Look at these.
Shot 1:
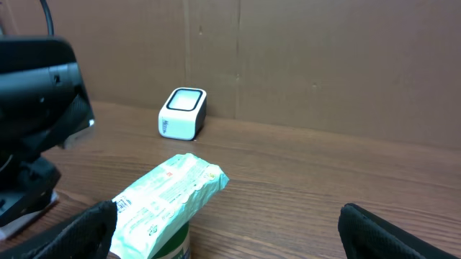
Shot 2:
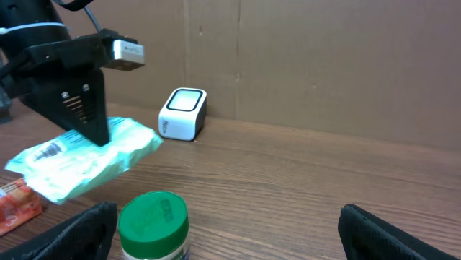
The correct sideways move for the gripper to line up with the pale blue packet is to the left.
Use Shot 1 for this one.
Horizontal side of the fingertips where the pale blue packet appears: left
